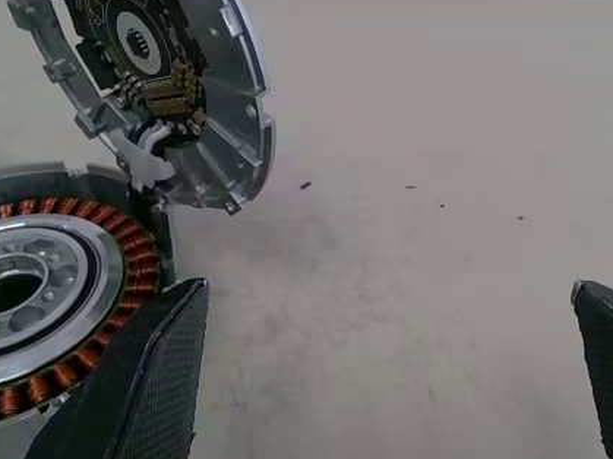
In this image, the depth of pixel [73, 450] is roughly 6.4 centimetres.
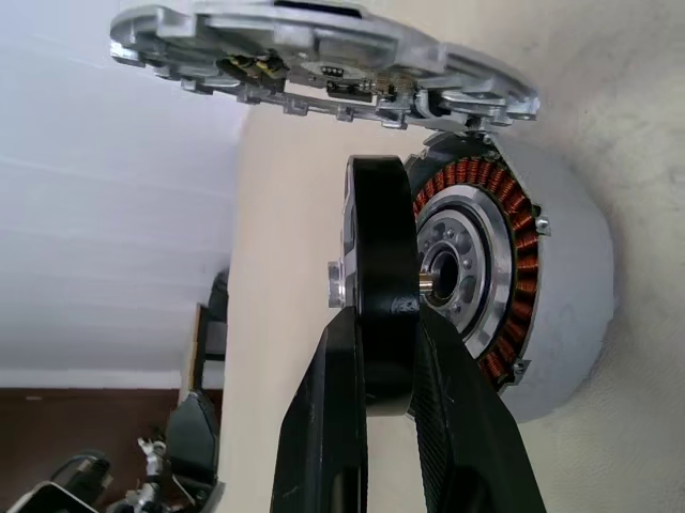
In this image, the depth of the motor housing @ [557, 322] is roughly 10.2 centimetres.
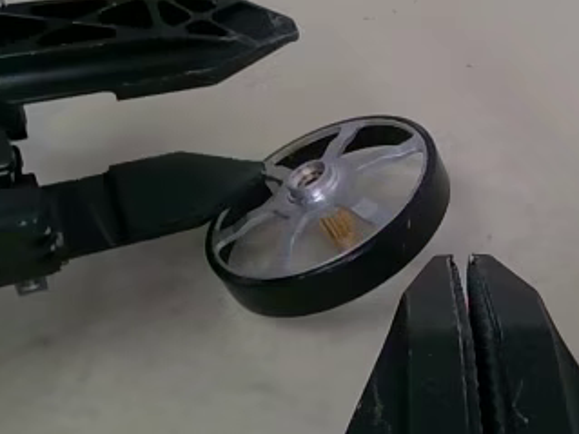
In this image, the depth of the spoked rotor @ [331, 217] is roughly 22.3 centimetres.
